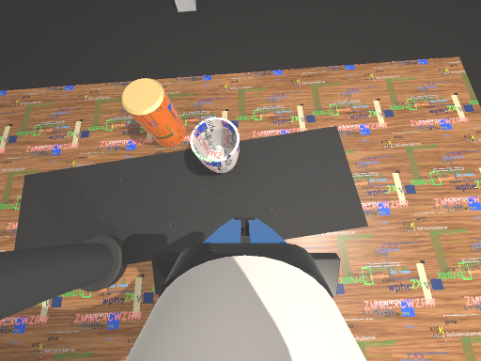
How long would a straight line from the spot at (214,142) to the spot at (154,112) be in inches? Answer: Approximately 4.8 inches
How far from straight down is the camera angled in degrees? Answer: Approximately 16°
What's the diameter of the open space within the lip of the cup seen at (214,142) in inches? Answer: Approximately 2.8 inches
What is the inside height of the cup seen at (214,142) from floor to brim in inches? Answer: Approximately 3.1 inches
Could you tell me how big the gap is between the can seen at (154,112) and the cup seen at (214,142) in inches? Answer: Approximately 1.9 inches
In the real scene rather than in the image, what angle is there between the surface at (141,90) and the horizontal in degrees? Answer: Approximately 0°
